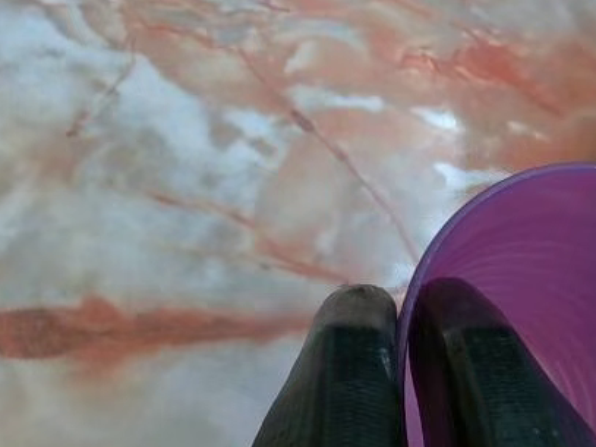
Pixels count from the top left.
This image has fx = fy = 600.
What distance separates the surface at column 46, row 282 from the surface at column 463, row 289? 14.5 cm
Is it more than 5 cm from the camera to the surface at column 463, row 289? yes
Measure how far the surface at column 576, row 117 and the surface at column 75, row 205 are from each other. 19.9 cm
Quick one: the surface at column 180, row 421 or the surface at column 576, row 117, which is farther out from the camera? the surface at column 576, row 117
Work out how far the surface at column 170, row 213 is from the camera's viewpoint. 20.5 cm
